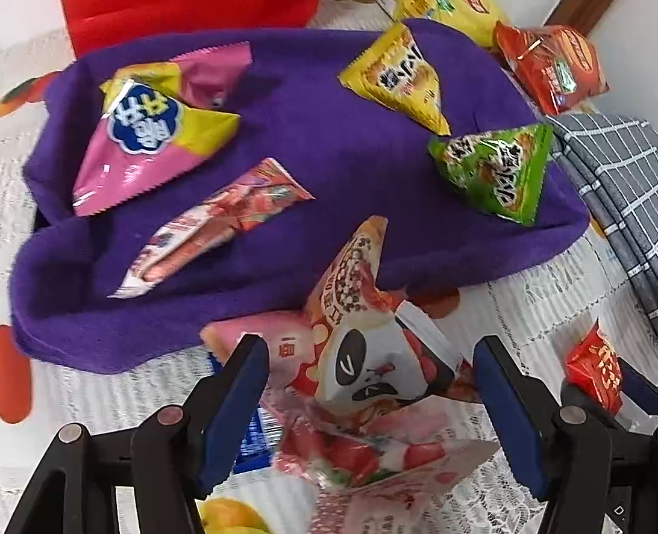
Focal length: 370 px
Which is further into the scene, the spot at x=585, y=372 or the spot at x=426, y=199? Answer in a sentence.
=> Of the spot at x=585, y=372 and the spot at x=426, y=199, the one farther from the camera is the spot at x=426, y=199.
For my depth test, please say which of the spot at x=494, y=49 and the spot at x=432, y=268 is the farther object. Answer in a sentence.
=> Ranking the spot at x=494, y=49 and the spot at x=432, y=268 by depth, the farther comes out as the spot at x=494, y=49.
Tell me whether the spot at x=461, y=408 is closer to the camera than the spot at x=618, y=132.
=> Yep
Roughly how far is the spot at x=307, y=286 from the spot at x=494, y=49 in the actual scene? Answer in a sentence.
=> Taking depth into account, the spot at x=307, y=286 and the spot at x=494, y=49 are 15 inches apart.
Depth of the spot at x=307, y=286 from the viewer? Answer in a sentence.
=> The range from the camera to the spot at x=307, y=286 is 6 inches.
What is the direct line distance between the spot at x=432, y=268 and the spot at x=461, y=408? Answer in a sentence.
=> The vector from the spot at x=432, y=268 to the spot at x=461, y=408 has a length of 3 inches.
